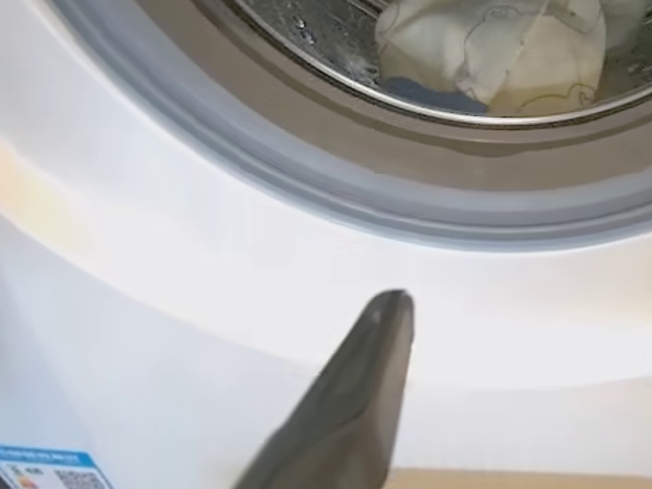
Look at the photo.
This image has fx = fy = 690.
The point at 439,223 to the point at 347,170, how far? (Unit: cm) 4.7 centimeters.
From this vantage point, how far off is the point at 513,364? (Unit: cm) 34.2 centimeters.
Has the point at 627,201 got more than 11 centimeters of space between it and the camera? Yep.
The point at 627,201 from the point at 513,364, distance? (Unit: cm) 11.3 centimeters.
From where this photo was taken, how far away is the point at 347,170? (Unit: cm) 30.3 centimeters.
Would you say the point at 534,297 is behind the point at 603,157, depth-wise, from the camera's view? Yep.
At what distance from the camera does the point at 439,223 appear? (Unit: cm) 30.8 centimeters.
How far is the point at 534,297 located from the point at 603,157? (Unit: cm) 7.9 centimeters.
